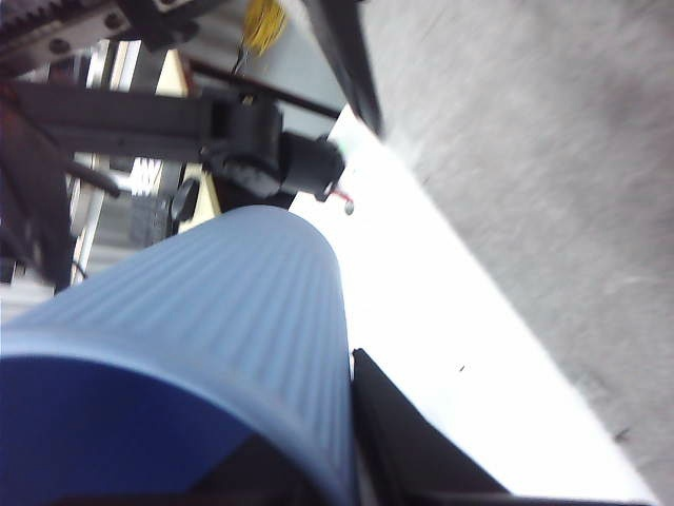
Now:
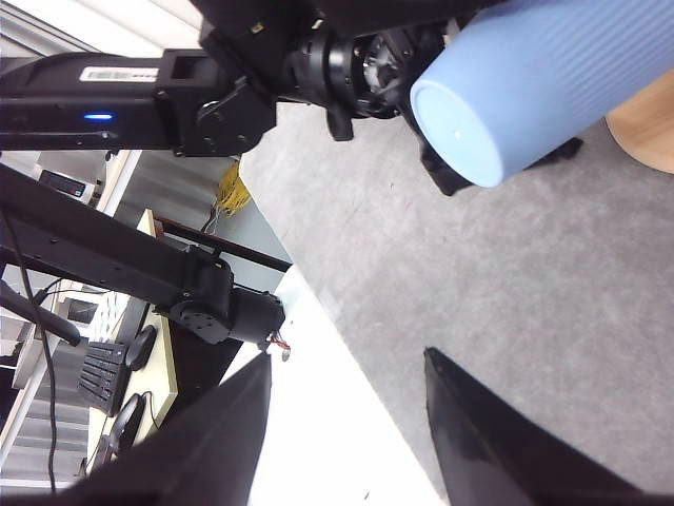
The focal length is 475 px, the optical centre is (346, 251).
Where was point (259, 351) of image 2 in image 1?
[317, 202]
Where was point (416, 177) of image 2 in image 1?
out of view
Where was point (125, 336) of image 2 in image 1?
[168, 188]
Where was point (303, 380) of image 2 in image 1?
[374, 238]
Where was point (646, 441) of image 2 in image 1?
out of view
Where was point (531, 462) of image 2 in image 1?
on the gripper
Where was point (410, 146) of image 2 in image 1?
out of view
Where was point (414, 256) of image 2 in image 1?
[533, 75]
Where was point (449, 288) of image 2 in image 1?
[592, 117]
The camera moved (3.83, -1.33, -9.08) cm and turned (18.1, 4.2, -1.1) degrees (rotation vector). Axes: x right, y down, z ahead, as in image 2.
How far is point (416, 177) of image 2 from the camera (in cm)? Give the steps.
Match in image 1: out of view, so can't triangulate
Depth ≈ 47.2 cm
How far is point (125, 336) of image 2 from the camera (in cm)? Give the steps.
Match in image 1: (168, 188)
Lens distortion: small
Without the rotation = (168, 188) rotated by (-18.1, -4.2, 1.1) degrees = (125, 336)
Disparity in x = 125 - 125 = 0 px, too small to triangulate
Depth ≈ 102.7 cm
